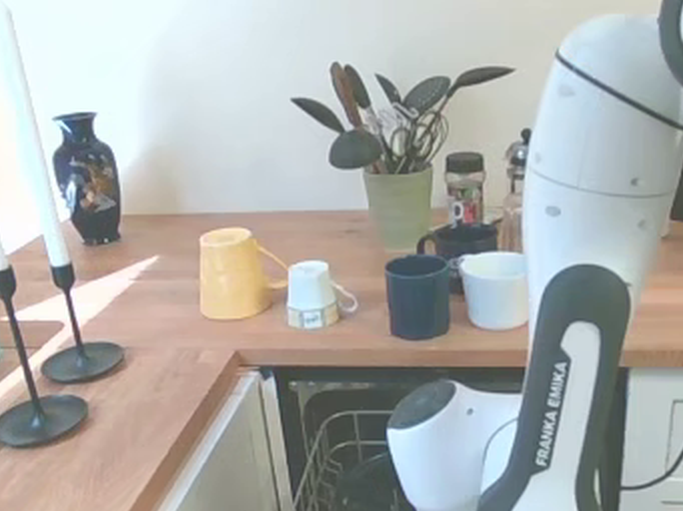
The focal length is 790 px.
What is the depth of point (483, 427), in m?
0.692
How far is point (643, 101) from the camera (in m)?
0.527
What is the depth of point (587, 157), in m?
0.546
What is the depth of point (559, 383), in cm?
56.7
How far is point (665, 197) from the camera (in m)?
0.573
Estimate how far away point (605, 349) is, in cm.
55.8
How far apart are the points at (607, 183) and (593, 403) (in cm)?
15.6
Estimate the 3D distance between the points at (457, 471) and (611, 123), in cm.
32.0
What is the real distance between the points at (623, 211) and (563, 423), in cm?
15.7
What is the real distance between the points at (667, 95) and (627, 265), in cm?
11.8
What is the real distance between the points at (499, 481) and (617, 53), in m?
0.321
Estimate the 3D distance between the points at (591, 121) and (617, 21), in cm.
7.0
